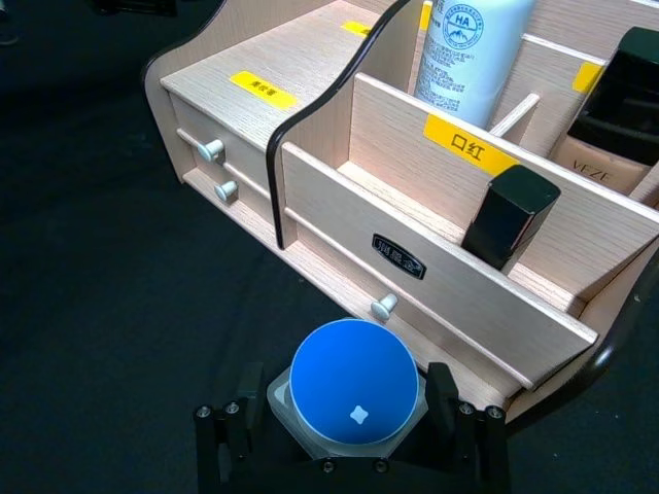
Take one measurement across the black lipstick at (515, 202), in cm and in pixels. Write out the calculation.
Actual span ≈ 3.9 cm
Endpoints: (481, 258), (535, 172)
Span in the image = √((535 − 481)² + (258 − 172)²) = 102 px
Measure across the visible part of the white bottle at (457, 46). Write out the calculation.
Actual span ≈ 4.2 cm
Endpoints: (426, 36), (511, 65)
Span in the image = √((511 − 426)² + (65 − 36)²) = 90 px
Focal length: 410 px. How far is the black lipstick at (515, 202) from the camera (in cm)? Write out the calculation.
Distance from the camera = focal length × actual span / span in the image = 410 × 3.9 / 102 = 15.7 cm
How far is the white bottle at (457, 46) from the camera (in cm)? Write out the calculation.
Distance from the camera = focal length × actual span / span in the image = 410 × 4.2 / 90 = 19.1 cm
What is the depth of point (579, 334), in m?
0.143
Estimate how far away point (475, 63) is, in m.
0.184
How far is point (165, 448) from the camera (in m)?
0.201
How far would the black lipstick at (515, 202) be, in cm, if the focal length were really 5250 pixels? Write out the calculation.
Distance from the camera = focal length × actual span / span in the image = 5250 × 3.9 / 102 = 200.7 cm
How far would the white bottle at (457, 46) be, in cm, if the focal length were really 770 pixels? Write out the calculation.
Distance from the camera = focal length × actual span / span in the image = 770 × 4.2 / 90 = 35.9 cm
